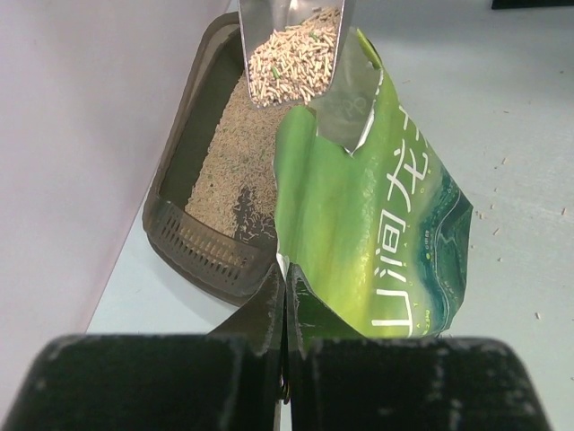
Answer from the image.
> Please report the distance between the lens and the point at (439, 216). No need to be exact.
Around 26 cm.
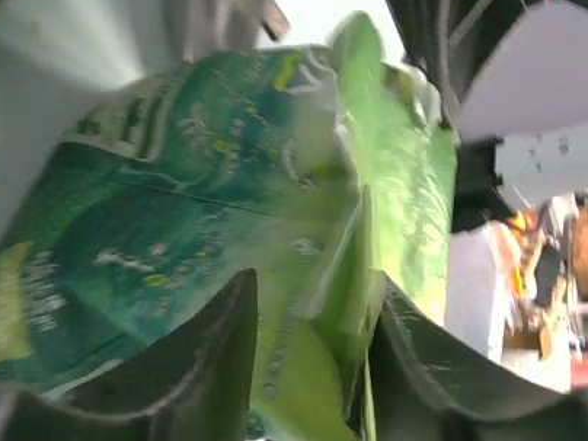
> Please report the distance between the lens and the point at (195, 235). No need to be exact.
Around 19 cm.
